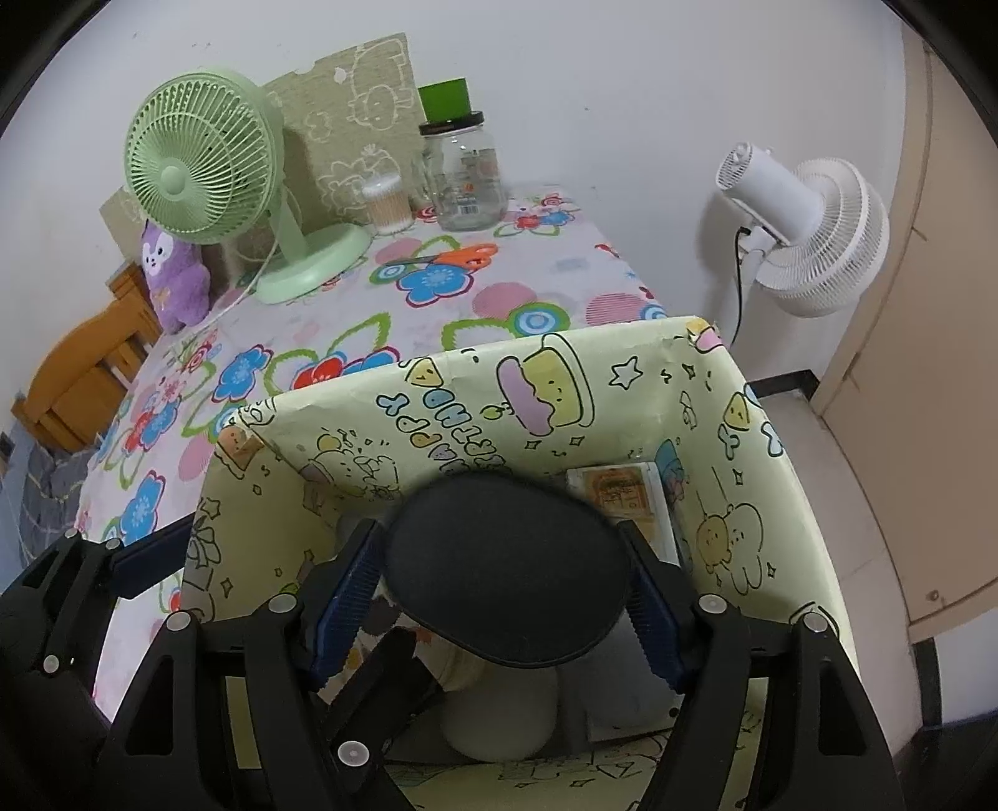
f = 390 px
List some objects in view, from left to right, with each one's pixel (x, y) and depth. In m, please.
- yellow cartoon storage box: [287, 468], 0.154 m
- cotton swab container: [385, 197], 0.415 m
- clear glass jar: [457, 165], 0.346 m
- orange scissors: [472, 258], 0.366 m
- white round container: [509, 713], 0.120 m

